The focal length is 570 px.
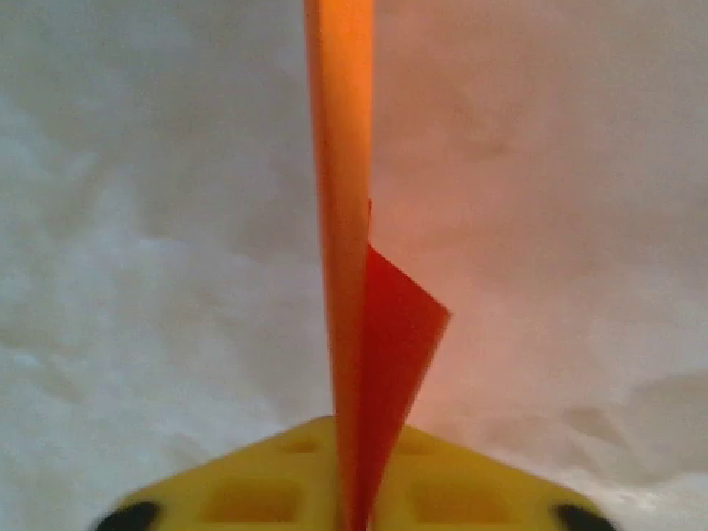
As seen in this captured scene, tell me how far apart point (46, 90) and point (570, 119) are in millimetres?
172

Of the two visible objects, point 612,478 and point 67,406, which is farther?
point 67,406

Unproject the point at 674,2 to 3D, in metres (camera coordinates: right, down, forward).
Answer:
(0.066, -0.055, 0.114)

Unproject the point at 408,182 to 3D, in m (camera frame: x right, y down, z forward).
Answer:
(0.014, -0.021, 0.145)

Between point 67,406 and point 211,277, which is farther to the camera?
point 67,406

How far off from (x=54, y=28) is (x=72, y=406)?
0.452ft

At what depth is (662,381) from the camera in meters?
0.130

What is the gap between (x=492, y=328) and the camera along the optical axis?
14.4 centimetres

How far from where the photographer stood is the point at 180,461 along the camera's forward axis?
0.199m

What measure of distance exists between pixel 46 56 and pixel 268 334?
12.3 cm

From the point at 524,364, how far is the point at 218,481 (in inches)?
3.66

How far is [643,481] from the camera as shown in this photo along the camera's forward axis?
0.136 m

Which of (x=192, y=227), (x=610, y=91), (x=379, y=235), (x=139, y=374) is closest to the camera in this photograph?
(x=610, y=91)

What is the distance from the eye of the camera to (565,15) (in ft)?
0.403

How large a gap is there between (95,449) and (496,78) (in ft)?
0.636

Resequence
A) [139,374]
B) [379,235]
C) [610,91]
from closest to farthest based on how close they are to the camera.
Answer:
1. [610,91]
2. [379,235]
3. [139,374]

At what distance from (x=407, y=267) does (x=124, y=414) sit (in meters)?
0.124

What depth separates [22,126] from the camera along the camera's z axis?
20.1 cm

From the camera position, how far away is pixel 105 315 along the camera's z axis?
0.660ft

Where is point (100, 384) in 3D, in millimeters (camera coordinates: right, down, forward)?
(-93, 44, 209)

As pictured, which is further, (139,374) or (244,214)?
(139,374)

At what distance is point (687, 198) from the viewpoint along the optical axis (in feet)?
0.395

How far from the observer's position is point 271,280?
169 mm
